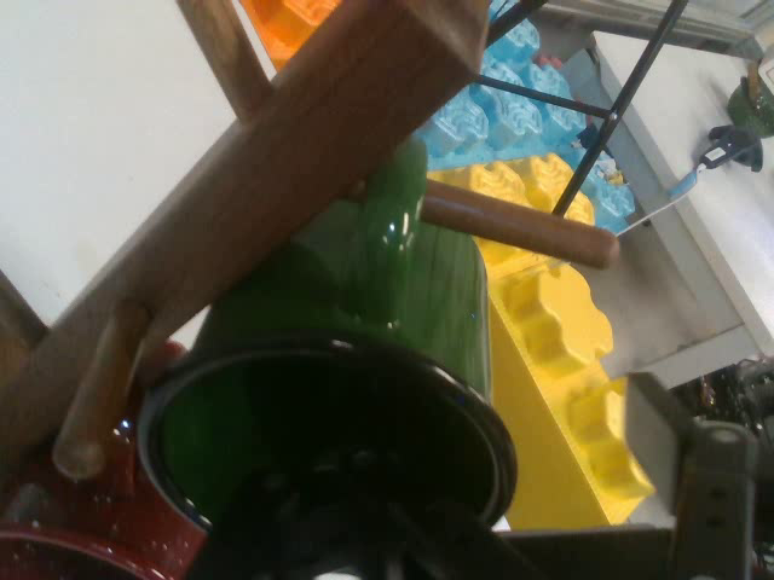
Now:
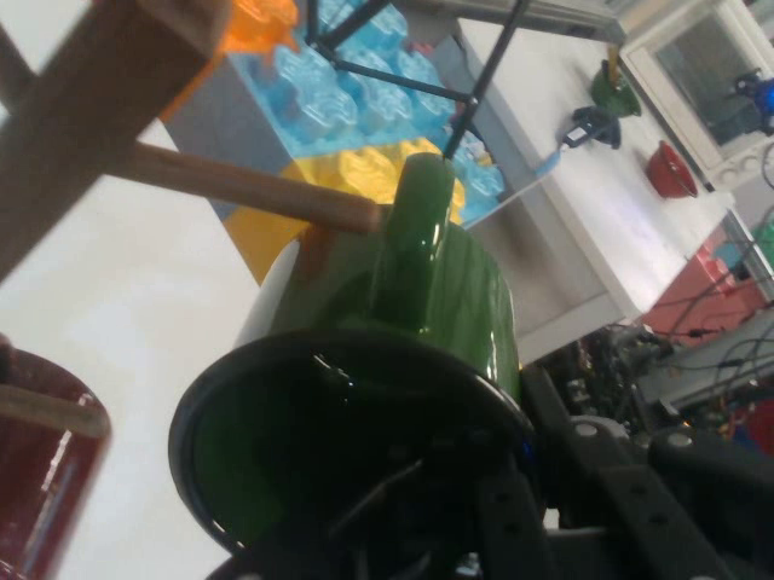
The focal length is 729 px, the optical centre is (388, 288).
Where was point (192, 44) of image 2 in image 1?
[460, 56]
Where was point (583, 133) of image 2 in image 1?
[722, 153]
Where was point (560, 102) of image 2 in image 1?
[696, 120]
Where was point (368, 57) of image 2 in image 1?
[500, 70]
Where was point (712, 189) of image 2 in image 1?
out of view
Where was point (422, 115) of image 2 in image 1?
[552, 130]
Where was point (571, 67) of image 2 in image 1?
[707, 83]
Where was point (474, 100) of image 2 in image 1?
[614, 116]
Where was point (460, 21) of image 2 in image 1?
[595, 34]
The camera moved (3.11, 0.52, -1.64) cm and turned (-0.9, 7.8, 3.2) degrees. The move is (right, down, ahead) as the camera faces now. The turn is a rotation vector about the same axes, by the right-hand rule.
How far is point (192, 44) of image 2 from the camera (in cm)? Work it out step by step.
Match in image 1: (460, 56)
Lens distortion: small
Without the rotation = (460, 56) rotated by (0.9, -7.8, -3.2) degrees = (347, 43)
Shift in x = 347 - 192 = 155 px
Pixels from centre = 347 - 388 = -41 px
Depth = (focal length × move right - pixels from centre × move ahead) / shift = (729 × 3.11 - (-41) × (-1.64)) / 155 = (2267.19 - 67.24) / 155 = 2199.95 / 155 = 14.2 cm
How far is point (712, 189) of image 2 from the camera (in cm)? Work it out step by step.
Match in image 1: out of view, so can't triangulate
Estimated depth ≈ 267.4 cm
